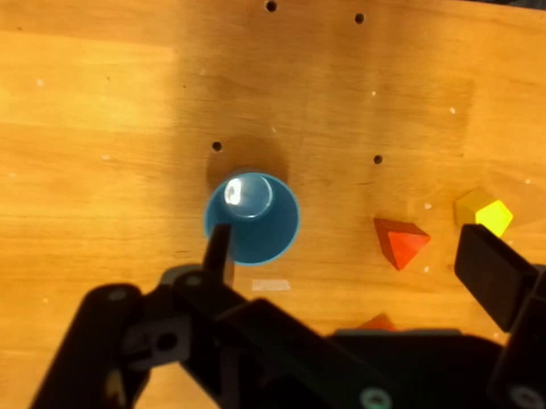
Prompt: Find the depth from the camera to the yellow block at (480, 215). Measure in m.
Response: 0.426 m

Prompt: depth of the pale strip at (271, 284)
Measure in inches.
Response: 17.6 in

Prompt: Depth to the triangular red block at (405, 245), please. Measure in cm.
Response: 41.7 cm

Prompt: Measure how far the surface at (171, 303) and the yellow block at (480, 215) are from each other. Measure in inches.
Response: 15.6 in

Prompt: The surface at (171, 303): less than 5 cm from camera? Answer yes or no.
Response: no

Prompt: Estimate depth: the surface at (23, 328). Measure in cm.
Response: 42.1 cm

